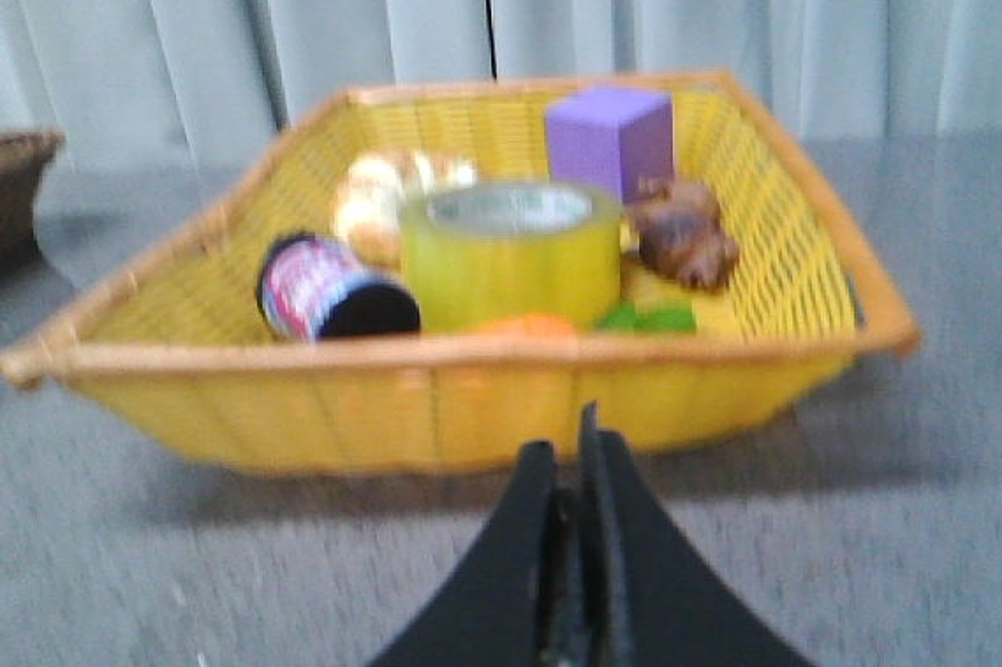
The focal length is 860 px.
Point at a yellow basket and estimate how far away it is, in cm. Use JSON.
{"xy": [291, 414], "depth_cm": 28.5}
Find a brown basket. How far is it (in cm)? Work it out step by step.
Position in the image: (29, 150)
Edges: (32, 131), (32, 236)
Apparent size = 236 - 131 = 105 px
Physical size ≈ 7.4 cm
Distance from the camera = focal length · physical size / apparent size = 860 · 7.4 / 105 = 60.6 cm
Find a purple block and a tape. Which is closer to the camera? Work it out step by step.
Purple block: at (608, 132), depth ≈ 51.8 cm
Tape: at (495, 250), depth ≈ 38.1 cm
Depths: 38.1 < 51.8
Answer: tape
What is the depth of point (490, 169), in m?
0.620
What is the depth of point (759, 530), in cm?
28.0
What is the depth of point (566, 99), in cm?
61.1
